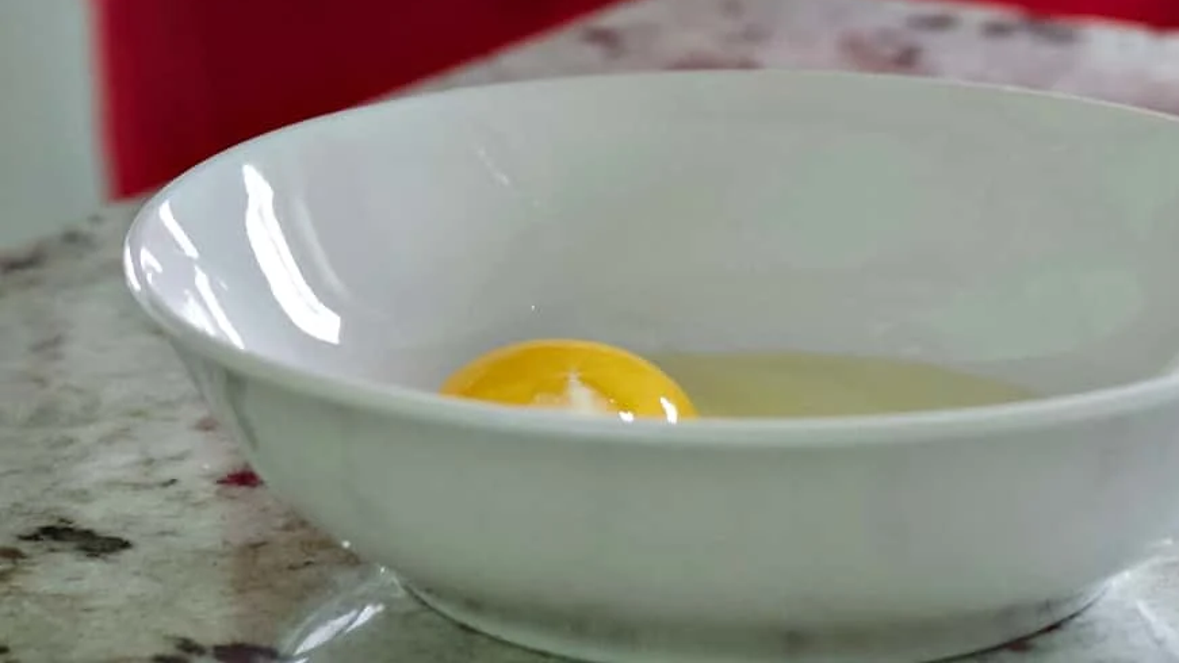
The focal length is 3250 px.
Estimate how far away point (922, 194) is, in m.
0.574
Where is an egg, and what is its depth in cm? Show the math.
Position in the image: (571, 382)
Opposite edges: (452, 374), (689, 398)
Span in the image = √((689 - 452)² + (398 - 374)²) = 238 px
Actual span ≈ 3.8 cm
Distance = focal length × actual span / span in the image = 3250 × 3.8 / 238 = 51.9 cm
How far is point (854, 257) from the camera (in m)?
0.574
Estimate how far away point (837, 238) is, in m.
0.576
